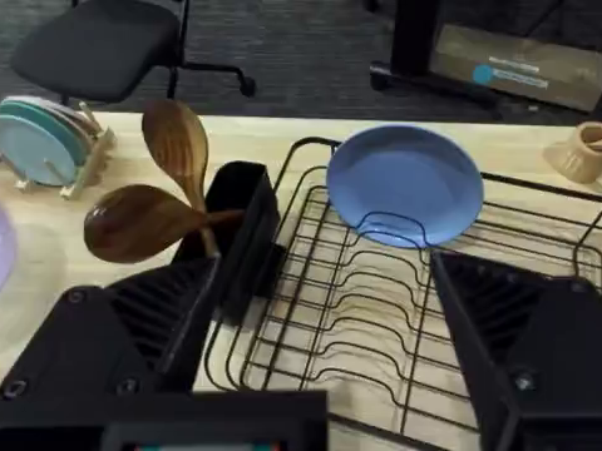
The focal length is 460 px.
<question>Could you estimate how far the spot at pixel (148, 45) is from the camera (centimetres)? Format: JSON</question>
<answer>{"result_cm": 150.9}</answer>
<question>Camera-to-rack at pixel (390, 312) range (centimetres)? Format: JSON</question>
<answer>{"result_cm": 53.4}</answer>
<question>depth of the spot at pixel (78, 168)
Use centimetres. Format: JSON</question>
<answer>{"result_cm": 64.8}</answer>
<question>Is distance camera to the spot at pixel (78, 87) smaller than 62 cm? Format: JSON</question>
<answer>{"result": false}</answer>
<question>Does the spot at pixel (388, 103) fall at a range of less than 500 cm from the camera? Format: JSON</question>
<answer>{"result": true}</answer>
